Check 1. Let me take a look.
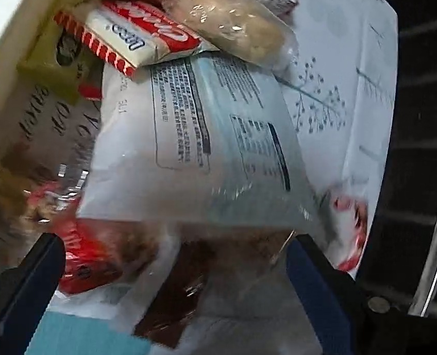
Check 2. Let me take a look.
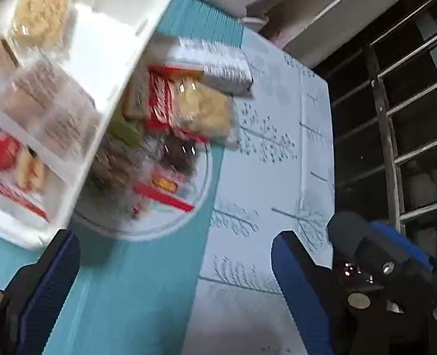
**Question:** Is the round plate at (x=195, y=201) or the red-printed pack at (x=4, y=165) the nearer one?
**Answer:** The red-printed pack

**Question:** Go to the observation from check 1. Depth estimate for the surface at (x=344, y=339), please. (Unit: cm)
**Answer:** 7.2 cm

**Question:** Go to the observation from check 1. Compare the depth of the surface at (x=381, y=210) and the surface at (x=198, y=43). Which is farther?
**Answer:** The surface at (x=381, y=210)

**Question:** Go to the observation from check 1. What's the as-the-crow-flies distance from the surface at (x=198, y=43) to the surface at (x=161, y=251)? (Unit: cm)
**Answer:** 12.6 cm

